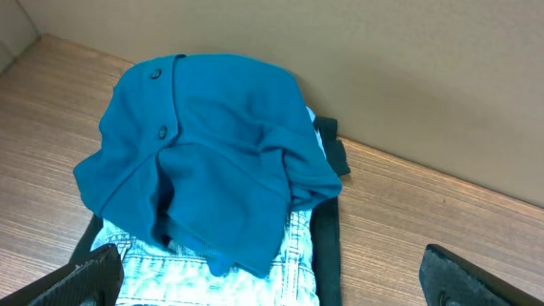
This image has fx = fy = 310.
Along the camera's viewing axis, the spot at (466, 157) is 38.8 centimeters out.
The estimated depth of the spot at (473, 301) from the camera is 7.2 centimeters.
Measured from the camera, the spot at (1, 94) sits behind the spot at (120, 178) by 13.7 centimeters.
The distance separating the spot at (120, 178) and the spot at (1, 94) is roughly 28.6 centimeters.
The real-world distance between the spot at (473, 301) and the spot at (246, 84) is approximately 25.3 centimeters.
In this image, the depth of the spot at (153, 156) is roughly 26.3 centimeters.
